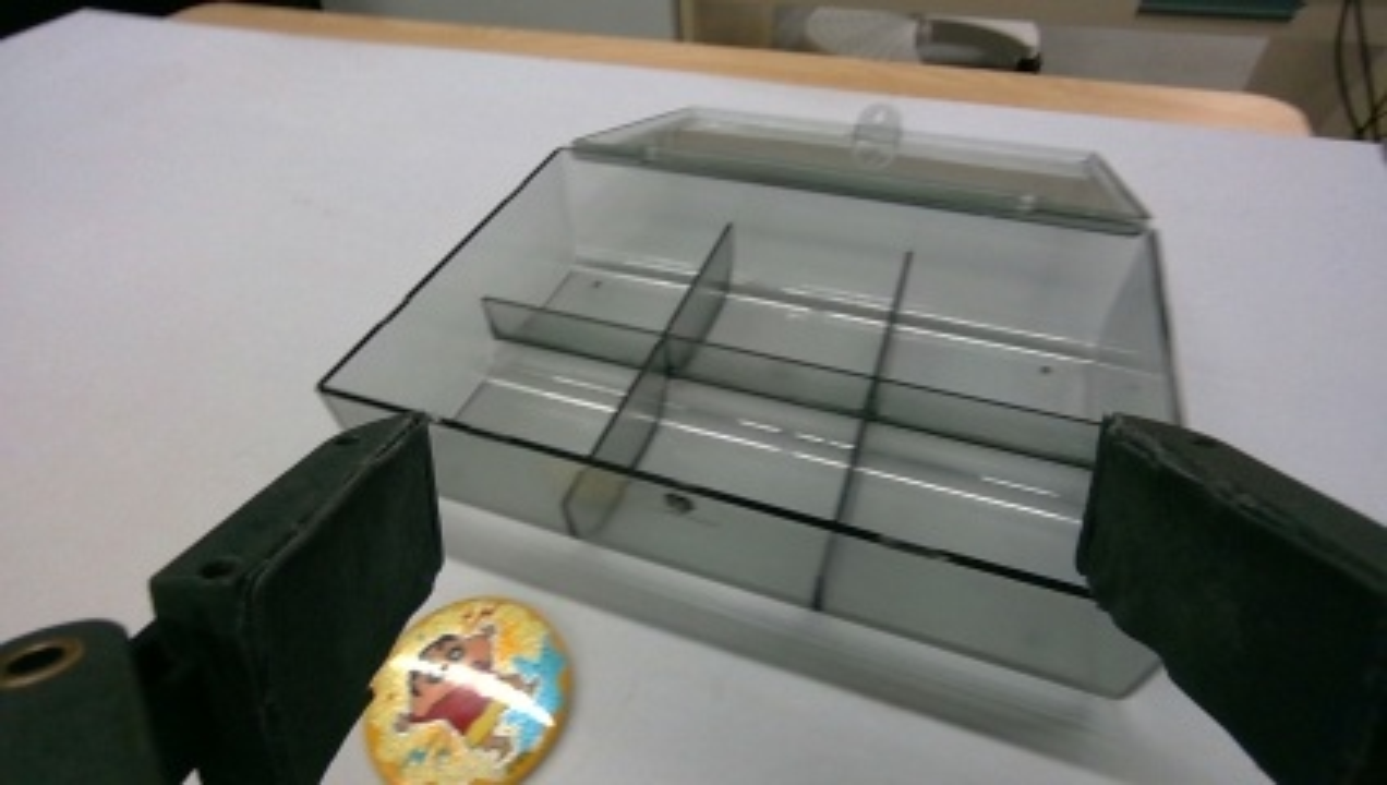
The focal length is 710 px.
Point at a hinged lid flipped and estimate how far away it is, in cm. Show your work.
Pixel: (875, 161)
Edges: (653, 120), (1119, 185)
Size in pixels = √((1119 - 653)² + (185 - 120)²) = 471 px
True size ≈ 19.6 cm
Depth = focal length · true size / size in pixels = 710 · 19.6 / 471 = 29.5 cm
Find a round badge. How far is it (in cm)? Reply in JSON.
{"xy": [469, 685], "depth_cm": 15.4}
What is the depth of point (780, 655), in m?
0.16
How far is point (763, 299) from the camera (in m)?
0.24
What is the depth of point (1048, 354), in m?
0.22
